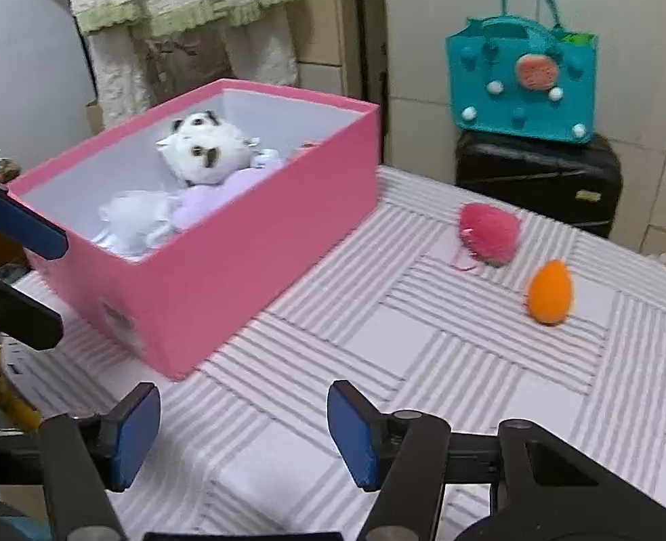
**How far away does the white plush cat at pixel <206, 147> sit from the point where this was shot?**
About 43.5cm from the camera.

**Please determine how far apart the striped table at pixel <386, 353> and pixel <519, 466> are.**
Approximately 28.9cm.

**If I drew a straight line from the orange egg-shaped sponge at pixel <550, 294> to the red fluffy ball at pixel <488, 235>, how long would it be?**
I'd say 8.5cm.

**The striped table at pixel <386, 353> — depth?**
The striped table at pixel <386, 353> sits about 36.3cm away.

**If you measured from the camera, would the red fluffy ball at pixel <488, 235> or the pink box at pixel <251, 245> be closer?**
The pink box is nearer the lens.

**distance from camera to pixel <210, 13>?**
98.4cm from the camera.

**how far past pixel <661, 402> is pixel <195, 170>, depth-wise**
Around 12.5cm, I think.

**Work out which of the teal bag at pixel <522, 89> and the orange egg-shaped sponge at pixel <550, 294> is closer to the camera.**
The orange egg-shaped sponge is closer to the camera.

